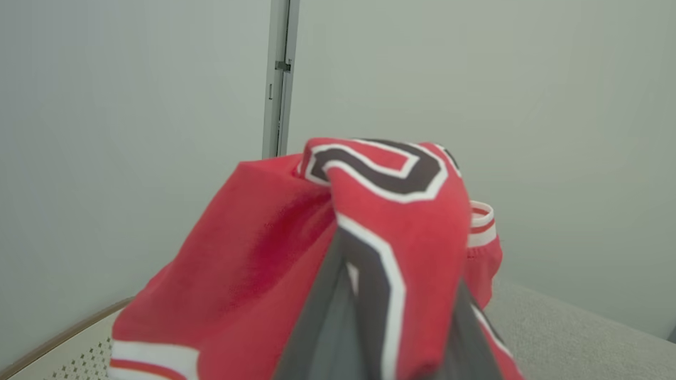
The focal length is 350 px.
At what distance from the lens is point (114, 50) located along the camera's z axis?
0.468 metres

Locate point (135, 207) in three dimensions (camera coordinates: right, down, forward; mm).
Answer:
(-321, 26, 593)

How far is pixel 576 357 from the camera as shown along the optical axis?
0.322 meters

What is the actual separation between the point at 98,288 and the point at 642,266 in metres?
0.952

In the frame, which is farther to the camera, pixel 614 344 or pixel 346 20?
pixel 346 20

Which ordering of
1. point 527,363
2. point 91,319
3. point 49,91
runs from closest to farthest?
point 527,363 < point 49,91 < point 91,319

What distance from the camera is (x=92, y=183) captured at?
51.7cm

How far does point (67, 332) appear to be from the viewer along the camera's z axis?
56.5 cm

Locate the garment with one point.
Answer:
(391, 223)

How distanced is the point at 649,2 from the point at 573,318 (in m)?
0.510

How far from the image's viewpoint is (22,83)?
0.400 m

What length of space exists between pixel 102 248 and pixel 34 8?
0.342m

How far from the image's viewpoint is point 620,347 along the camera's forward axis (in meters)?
0.341

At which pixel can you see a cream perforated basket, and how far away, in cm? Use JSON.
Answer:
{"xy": [42, 379], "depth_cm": 53.0}

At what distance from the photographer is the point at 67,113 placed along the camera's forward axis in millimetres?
453

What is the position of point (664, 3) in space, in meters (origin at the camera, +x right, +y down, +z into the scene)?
(0.516, -0.293, 0.455)

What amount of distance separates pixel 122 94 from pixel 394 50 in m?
0.496

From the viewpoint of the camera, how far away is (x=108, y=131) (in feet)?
1.665

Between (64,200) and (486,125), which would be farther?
(486,125)
